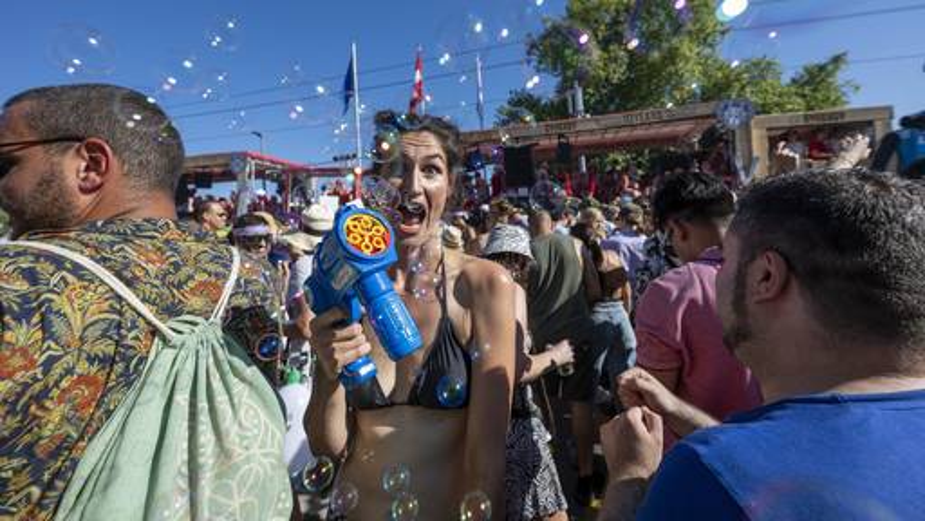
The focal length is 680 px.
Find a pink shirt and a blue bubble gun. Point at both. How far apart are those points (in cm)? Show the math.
Pink shirt: pixel (692, 341), depth ≈ 142.5 cm
Blue bubble gun: pixel (362, 284), depth ≈ 98.2 cm
Offset across the image ≈ 64.0 cm
Depth offset = 142.5 − 98.2 = 44.3 cm
Total distance = √(offset across the image² + depth offset²) = √(64.0² + 44.3²) = 77.8 cm
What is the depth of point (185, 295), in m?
0.990
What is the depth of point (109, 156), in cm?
103.9
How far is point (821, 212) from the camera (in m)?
0.862
